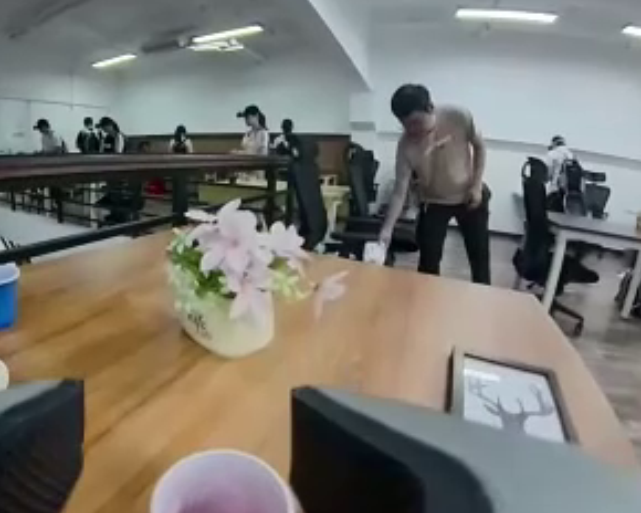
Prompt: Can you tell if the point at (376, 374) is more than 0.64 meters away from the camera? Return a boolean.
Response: False

